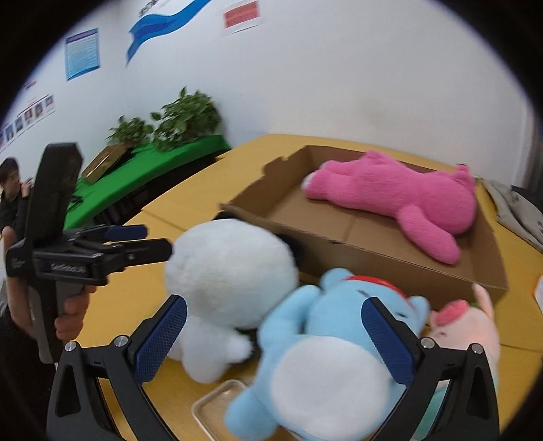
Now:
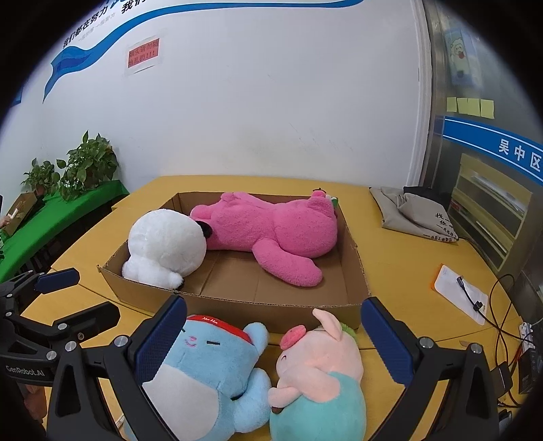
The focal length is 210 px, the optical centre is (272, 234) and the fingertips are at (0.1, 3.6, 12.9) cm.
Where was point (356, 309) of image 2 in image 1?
[496, 294]
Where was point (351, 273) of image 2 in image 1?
[484, 258]
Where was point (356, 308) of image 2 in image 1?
[499, 292]
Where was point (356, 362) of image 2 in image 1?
[497, 346]
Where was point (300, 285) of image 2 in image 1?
[441, 261]
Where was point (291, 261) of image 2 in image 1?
[436, 233]
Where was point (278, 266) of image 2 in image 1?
[424, 235]
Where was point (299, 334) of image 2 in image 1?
[462, 309]
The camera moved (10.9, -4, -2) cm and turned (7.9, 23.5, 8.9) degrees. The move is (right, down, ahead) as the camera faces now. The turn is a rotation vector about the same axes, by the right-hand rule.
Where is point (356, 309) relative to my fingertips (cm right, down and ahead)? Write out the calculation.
Same point in image 1: (496, 294)
Lens distortion: too large to triangulate
Depth ≈ 25.3 cm
Right of the camera ≈ 11.2 cm
Down from the camera ≈ 10.1 cm
Offset = (right, down, depth) - fingertips = (11.2, 10.1, 25.3) - (0.1, 3.6, 12.9) = (11.1, 6.5, 12.4) cm
Would closing now pinch that exact spot? no
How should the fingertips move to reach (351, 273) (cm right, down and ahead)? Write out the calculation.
Same point in image 1: (484, 258)
Lens distortion: too large to triangulate
Depth ≈ 35.3 cm
Right of the camera ≈ 14.1 cm
Down from the camera ≈ 6.9 cm
Offset = (right, down, depth) - fingertips = (14.1, 6.9, 35.3) - (0.1, 3.6, 12.9) = (14.0, 3.3, 22.4) cm
Would closing now pinch that exact spot? no
